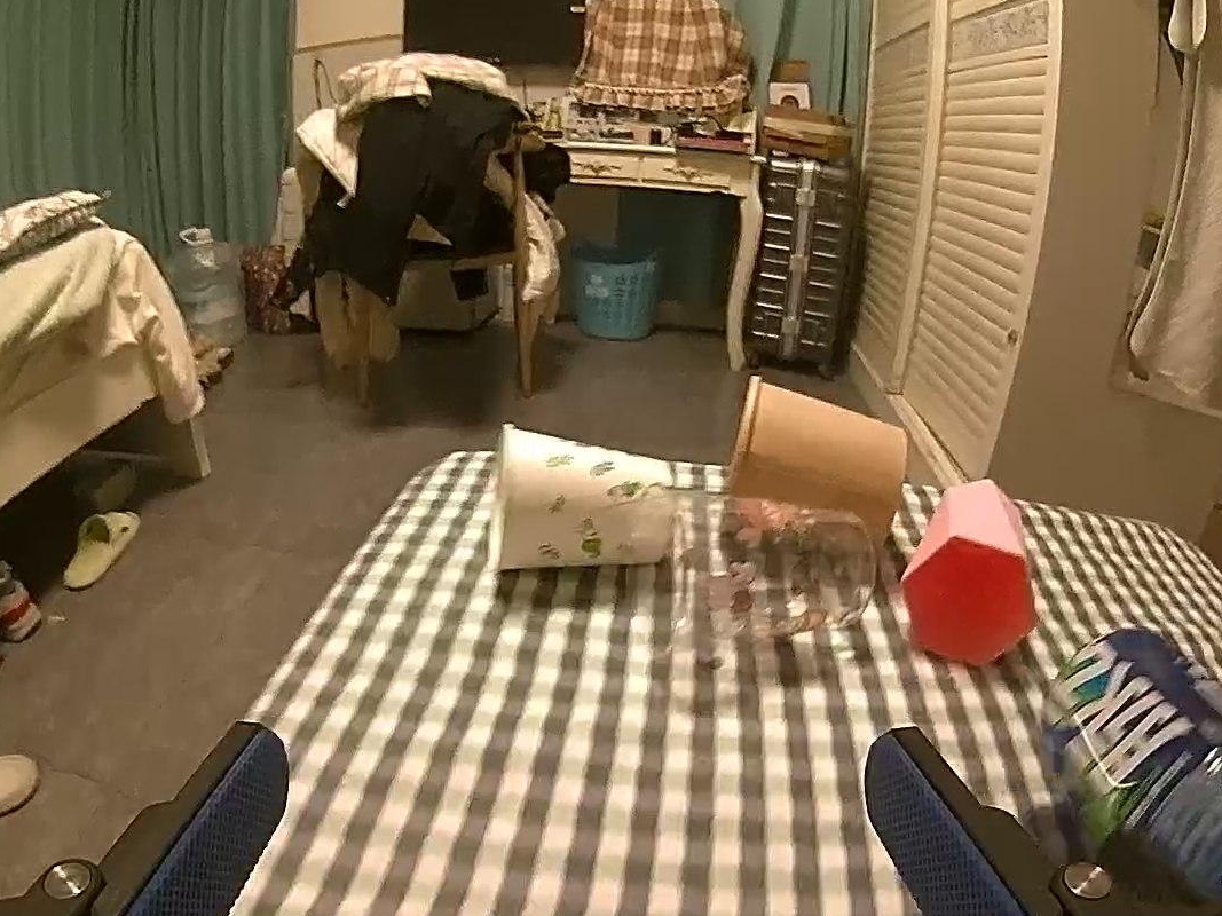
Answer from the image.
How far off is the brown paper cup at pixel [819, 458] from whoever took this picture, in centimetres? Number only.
32.5
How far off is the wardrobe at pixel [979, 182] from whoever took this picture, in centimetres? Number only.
119.2
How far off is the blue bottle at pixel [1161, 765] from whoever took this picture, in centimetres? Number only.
13.7
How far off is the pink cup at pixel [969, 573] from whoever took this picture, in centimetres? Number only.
27.4
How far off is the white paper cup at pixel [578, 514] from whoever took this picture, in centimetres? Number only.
31.5
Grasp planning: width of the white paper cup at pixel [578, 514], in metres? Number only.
0.057
